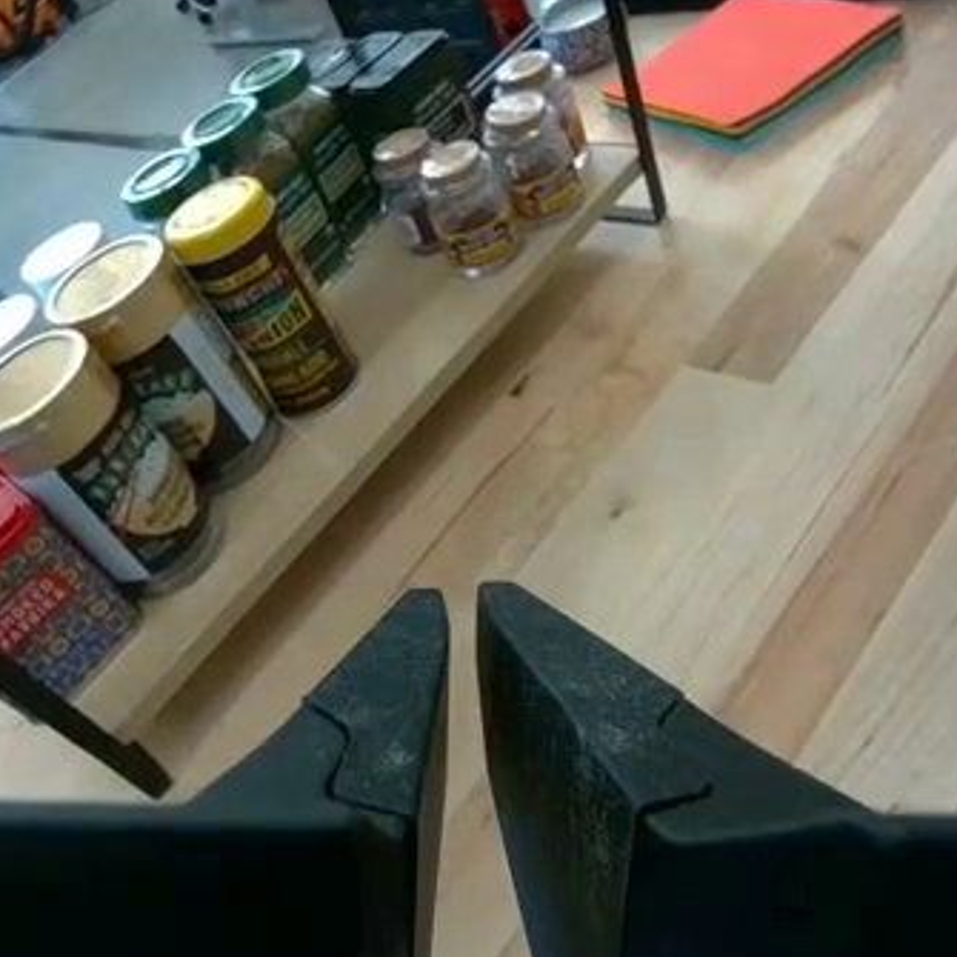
- Does moving the green-lidded jar at column 238, row 147 a short way to the right in the image take it farther from the tan-lidded jar at column 49, row 415?
(A) yes (B) no
- (A)
- If a spotlight sweeping sideways lit the tan-lidded jar at column 49, row 415 first and then the green-lidded jar at column 238, row 147, which way was it moving, left or right?
(A) right (B) left
- (A)
- If fog creeps into the image from the bottom edge, which of the green-lidded jar at column 238, row 147 or the tan-lidded jar at column 49, row 415 is swallowed first?
(A) the green-lidded jar (B) the tan-lidded jar
- (B)
